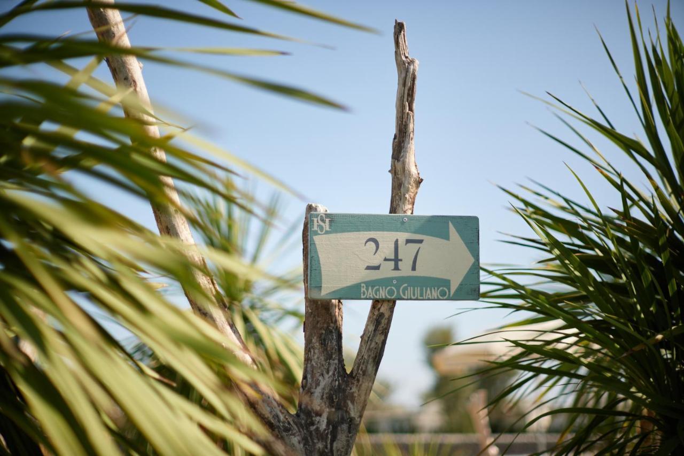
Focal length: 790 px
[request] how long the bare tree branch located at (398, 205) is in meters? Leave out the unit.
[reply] 0.92
